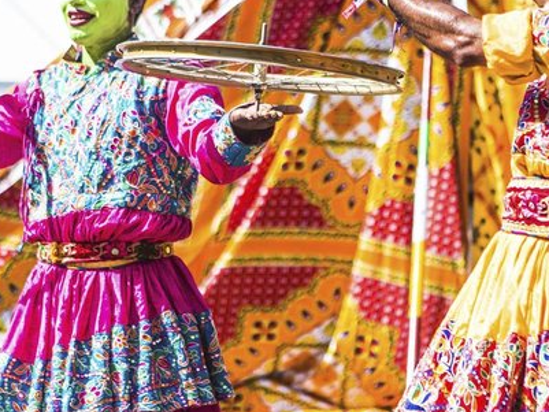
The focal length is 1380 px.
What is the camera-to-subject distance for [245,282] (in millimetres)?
6819

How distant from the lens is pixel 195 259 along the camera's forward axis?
6825 mm

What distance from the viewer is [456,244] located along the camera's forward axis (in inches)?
247

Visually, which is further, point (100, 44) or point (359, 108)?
point (359, 108)

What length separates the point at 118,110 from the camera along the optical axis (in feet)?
11.7

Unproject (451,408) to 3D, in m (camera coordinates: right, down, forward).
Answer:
(0.36, 0.41, 2.81)

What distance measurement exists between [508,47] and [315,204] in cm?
414

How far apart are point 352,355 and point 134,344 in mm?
3395

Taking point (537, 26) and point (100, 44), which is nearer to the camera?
point (537, 26)

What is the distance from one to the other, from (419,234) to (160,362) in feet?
7.35

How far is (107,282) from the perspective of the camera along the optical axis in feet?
11.6

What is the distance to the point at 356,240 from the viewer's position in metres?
6.79

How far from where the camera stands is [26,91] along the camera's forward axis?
12.6 feet

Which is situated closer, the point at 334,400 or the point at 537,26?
the point at 537,26

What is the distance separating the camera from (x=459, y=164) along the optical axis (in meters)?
6.22

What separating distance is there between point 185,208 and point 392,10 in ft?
3.40

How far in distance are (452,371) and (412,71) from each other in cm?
363

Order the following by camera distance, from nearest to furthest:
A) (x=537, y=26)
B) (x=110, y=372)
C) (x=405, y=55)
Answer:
(x=537, y=26) → (x=110, y=372) → (x=405, y=55)

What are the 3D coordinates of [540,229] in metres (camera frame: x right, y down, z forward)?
(0.55, 0.05, 2.85)

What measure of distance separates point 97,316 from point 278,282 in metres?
3.36

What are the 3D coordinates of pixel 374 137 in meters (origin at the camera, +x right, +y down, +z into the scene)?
(0.48, -0.33, 6.66)

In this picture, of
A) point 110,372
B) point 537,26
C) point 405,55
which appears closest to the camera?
point 537,26

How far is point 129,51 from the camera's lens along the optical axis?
304cm
